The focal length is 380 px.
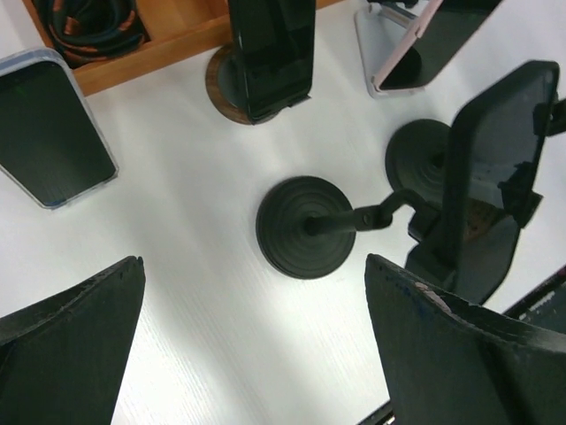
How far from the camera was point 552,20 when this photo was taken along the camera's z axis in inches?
22.34

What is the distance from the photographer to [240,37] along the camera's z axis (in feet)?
0.968

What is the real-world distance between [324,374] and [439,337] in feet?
1.171

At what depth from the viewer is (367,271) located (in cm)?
14.6

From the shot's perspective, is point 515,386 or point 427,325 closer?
point 515,386

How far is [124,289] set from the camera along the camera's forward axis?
121 mm

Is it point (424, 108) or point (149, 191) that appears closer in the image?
point (149, 191)

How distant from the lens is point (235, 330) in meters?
0.390

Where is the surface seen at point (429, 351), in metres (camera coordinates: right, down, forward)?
(0.035, 0.034, 0.095)

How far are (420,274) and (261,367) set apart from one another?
245 millimetres

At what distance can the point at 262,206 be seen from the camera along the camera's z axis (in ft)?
1.331

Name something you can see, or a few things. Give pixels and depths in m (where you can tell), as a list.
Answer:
- clear-cased phone (27,124)
- wooden round stand (222,98): 0.399 m

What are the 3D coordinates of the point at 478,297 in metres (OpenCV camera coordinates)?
(0.117, 0.051, 0.237)

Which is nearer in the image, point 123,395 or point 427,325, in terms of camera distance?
point 427,325

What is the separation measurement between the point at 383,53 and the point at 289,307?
319 mm

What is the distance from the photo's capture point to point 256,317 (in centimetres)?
39.8

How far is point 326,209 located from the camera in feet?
1.382

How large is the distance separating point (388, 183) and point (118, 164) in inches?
11.90
